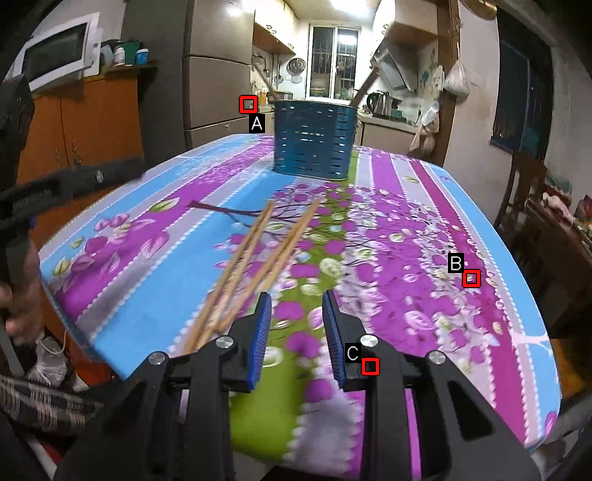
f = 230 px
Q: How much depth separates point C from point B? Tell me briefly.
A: 5.6 inches more distance.
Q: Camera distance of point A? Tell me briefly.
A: It's about 46.7 inches away.
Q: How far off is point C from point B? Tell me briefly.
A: My estimate is 9.1 inches.
